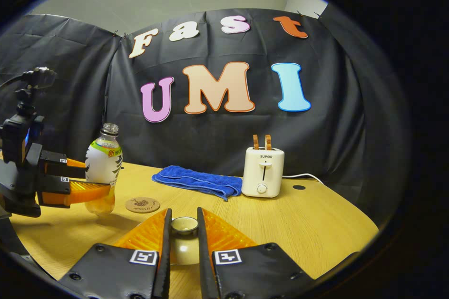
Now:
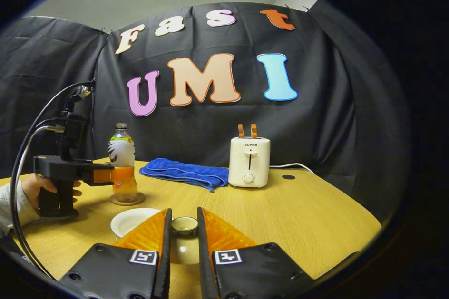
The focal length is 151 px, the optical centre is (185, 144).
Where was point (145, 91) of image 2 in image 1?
[159, 98]
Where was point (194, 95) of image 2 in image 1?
[208, 103]
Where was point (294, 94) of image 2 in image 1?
[307, 105]
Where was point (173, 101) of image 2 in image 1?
[187, 109]
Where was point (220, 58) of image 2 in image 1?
[235, 67]
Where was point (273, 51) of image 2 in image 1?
[287, 60]
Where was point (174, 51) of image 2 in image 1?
[189, 58]
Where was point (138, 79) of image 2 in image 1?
[152, 85]
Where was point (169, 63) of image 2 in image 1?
[184, 70]
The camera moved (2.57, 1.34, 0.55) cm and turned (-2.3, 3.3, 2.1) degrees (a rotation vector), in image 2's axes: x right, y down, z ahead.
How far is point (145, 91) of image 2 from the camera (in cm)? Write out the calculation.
Same point in image 1: (159, 98)
Lens distortion: too large to triangulate
Estimated depth ≈ 91.5 cm
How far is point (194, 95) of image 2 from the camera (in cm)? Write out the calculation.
Same point in image 1: (208, 103)
Lens distortion: too large to triangulate
Estimated depth ≈ 79.4 cm
